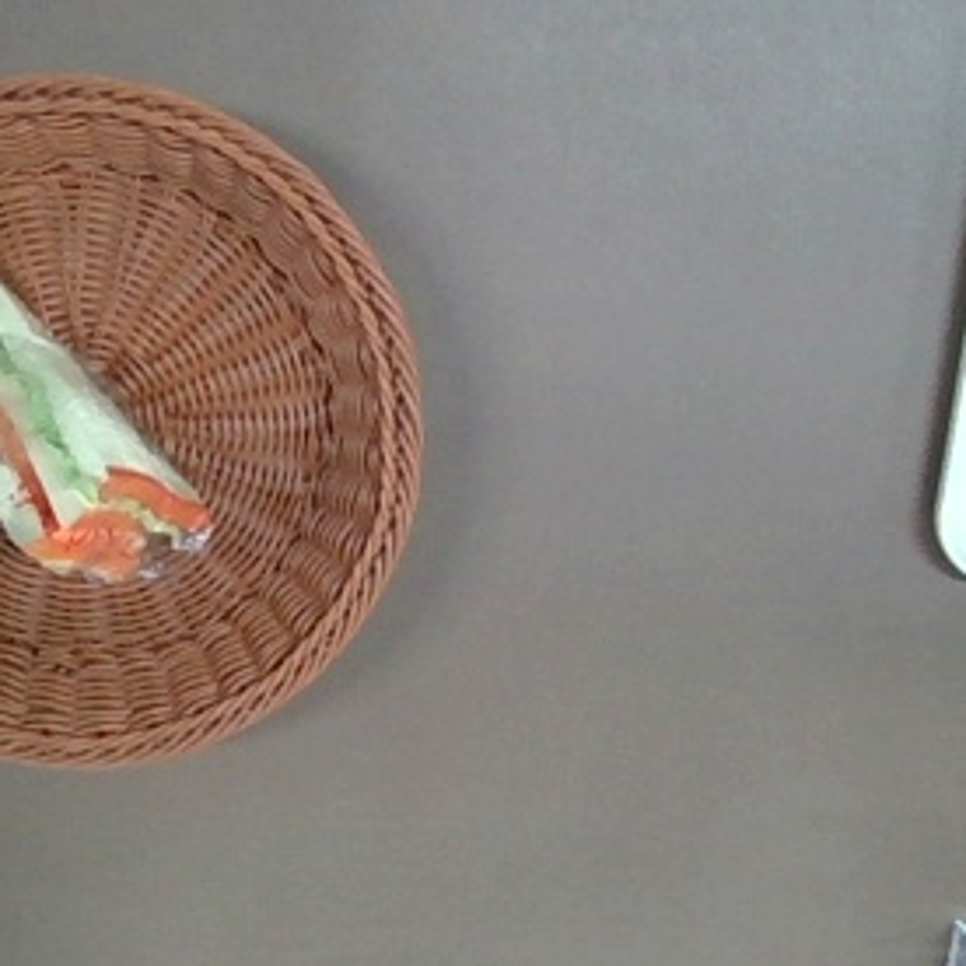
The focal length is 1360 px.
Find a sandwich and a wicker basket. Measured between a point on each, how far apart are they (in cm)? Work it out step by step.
Sandwich: pixel (54, 432), depth ≈ 51.9 cm
Wicker basket: pixel (281, 278), depth ≈ 58.8 cm
Difference across the image ≈ 11.0 cm
Depth difference = 58.8 − 51.9 = 6.9 cm
Distance = √(difference across the image² + depth difference²) = √(11.0² + 6.9²) = 13.0 cm
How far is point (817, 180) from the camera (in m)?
0.59
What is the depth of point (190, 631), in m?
0.62
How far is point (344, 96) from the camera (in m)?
0.59
